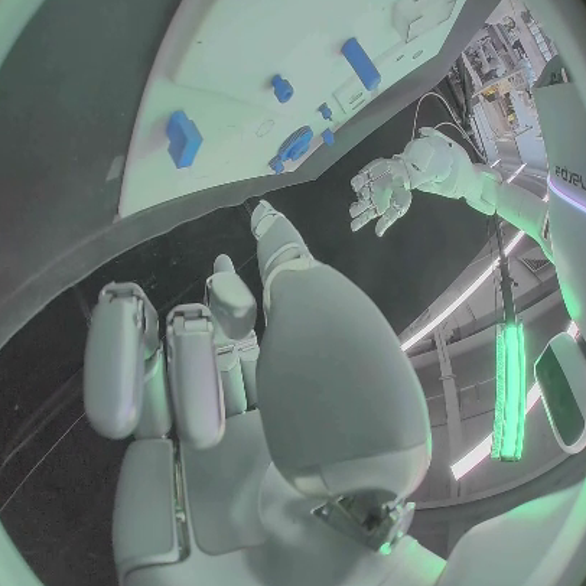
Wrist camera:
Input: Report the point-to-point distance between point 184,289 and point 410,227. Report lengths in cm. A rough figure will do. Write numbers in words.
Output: one hundred thirty-two centimetres
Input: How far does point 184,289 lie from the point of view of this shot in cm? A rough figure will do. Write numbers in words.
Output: seventy-two centimetres
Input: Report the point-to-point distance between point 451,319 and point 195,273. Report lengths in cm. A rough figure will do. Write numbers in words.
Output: three hundred forty-four centimetres
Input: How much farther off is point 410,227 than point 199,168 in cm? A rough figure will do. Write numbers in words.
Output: ninety-five centimetres
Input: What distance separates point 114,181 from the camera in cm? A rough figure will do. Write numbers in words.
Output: nine centimetres
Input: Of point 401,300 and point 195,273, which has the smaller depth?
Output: point 195,273
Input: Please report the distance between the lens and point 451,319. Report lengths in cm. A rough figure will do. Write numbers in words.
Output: two hundred fifty-two centimetres
